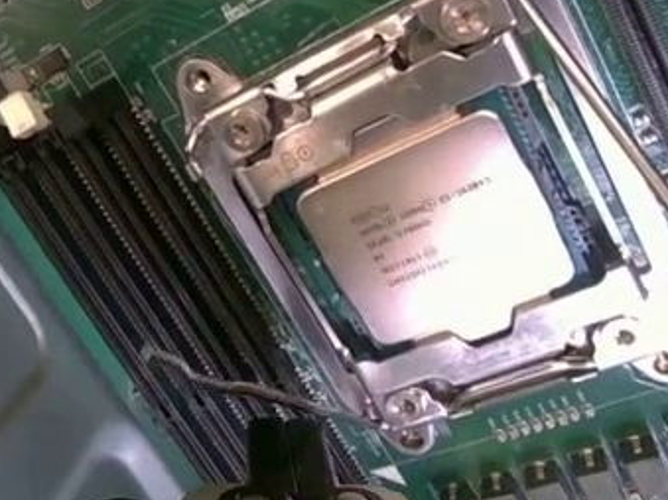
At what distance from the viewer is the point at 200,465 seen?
199 millimetres

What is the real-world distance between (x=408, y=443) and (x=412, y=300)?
4.3 centimetres

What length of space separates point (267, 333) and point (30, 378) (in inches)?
2.19

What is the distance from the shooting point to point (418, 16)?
0.139m

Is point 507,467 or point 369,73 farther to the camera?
point 507,467

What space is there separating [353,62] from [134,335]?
85mm

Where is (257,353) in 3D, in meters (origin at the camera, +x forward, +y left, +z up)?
(0.181, 0.018, -0.024)

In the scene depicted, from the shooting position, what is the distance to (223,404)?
0.188 metres

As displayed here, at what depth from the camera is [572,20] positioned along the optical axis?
0.457ft

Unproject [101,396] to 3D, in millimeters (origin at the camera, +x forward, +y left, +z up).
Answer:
(191, 58, -37)

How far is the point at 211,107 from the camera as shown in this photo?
0.153 metres

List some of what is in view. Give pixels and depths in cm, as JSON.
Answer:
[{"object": "metal-framed socket", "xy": [249, 134], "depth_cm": 15.3}, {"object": "cpu", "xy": [450, 223], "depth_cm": 15.3}]

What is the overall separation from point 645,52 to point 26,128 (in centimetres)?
11.3

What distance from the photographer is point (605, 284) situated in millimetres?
156

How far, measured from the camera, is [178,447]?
0.652ft

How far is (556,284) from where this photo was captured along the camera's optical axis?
0.157 meters

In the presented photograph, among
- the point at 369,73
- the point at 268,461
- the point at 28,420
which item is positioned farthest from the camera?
the point at 28,420
